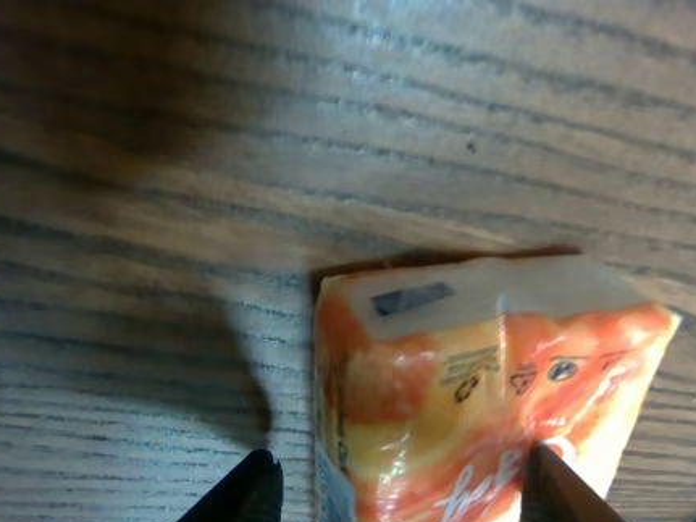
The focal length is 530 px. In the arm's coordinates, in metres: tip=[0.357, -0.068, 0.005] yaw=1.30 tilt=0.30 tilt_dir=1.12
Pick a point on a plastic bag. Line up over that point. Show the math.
Plastic bag: pixel (491, 354)
Going straight down, the gripper lands at: (389, 477)
Offset right in the image ≈ 0.012 m
Offset up in the image ≈ 0.032 m
Image right, in the arm's axes = (cos(yaw), sin(yaw)) = (cos(1.30), sin(1.30)) = (0.267, 0.964)
Image up, in the arm's axes = (-sin(yaw), cos(yaw)) = (-0.964, 0.267)
Move = offset right · image right + offset up · image up = 0.012 · (0.267, 0.964) + 0.032 · (-0.964, 0.267) = (-0.028, 0.020) m
Goal = tip + move = (0.357, -0.068) + (-0.028, 0.020) = (0.329, -0.048) m
Length of the move = √((-0.028)² + 0.020²) = 0.034 m
Lined up to begin with (within 0.02 m)? 0.034 ≥ 0.02, so no
